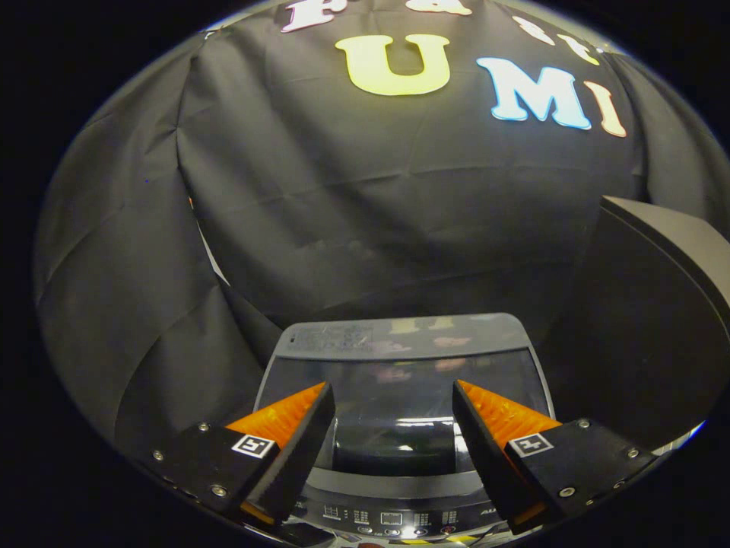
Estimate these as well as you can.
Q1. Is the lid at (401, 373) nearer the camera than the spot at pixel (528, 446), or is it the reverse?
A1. The spot at pixel (528, 446).

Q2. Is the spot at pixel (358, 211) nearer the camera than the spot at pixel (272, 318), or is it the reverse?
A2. The spot at pixel (358, 211).

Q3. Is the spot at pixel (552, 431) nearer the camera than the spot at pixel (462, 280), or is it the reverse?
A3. The spot at pixel (552, 431).

